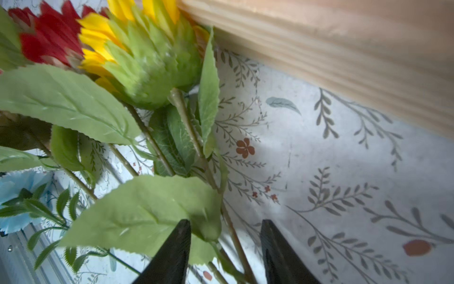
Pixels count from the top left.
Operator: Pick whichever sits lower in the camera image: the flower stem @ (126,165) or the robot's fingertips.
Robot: the robot's fingertips
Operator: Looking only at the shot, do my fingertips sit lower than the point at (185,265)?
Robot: no
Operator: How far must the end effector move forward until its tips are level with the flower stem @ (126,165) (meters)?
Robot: 0.072
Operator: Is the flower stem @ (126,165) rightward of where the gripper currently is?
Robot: no
